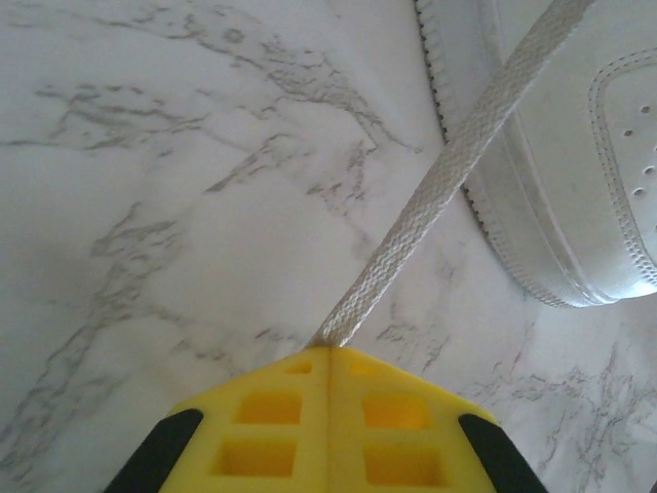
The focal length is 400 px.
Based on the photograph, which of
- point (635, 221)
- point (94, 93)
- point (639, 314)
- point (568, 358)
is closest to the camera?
point (94, 93)

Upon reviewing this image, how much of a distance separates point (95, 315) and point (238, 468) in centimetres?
4.1

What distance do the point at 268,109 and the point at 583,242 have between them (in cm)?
11.5

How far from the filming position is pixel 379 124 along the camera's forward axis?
13.0 cm

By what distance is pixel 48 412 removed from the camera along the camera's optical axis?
0.072 metres

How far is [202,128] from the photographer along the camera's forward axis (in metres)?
0.094

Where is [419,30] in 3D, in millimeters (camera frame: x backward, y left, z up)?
(-149, -34, 80)

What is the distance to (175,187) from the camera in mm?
89

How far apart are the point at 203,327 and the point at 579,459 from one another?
203mm

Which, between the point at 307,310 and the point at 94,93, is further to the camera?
the point at 307,310

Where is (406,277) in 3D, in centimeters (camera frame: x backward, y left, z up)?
(-13.1, -2.6, -1.1)

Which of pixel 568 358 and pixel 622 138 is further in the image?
pixel 568 358

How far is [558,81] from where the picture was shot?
0.379 ft

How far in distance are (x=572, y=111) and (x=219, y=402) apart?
0.404 ft

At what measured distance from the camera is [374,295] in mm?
91

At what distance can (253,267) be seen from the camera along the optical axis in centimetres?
9.9

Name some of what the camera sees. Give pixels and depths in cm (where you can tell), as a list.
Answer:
- flat woven lace [452, 175]
- sneaker [575, 154]: 12.4 cm

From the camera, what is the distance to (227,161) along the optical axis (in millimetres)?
97
